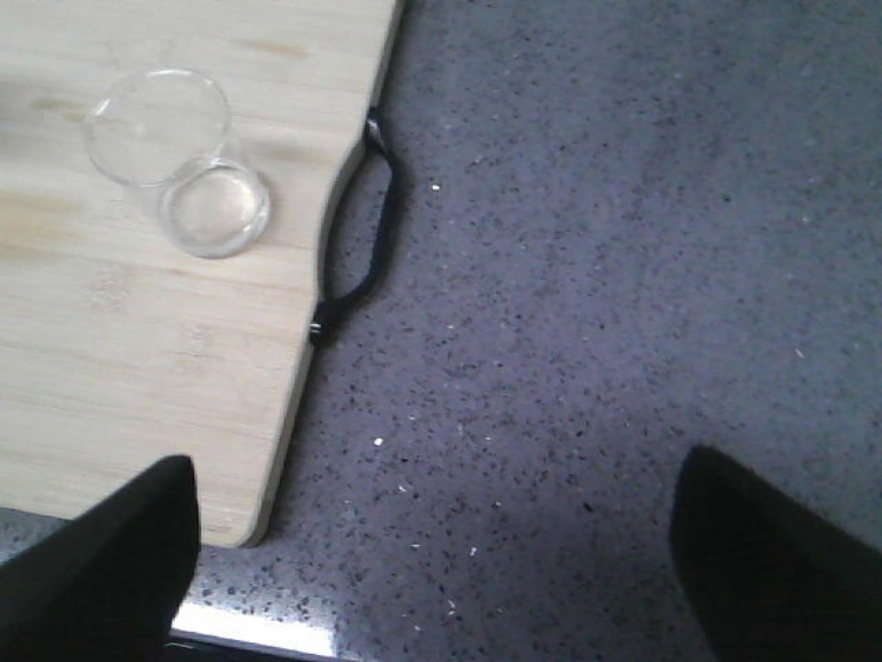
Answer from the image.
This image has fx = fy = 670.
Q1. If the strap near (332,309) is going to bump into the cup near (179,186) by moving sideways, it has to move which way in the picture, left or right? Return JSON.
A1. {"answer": "left"}

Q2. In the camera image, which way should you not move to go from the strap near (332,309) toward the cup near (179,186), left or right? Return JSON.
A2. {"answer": "right"}

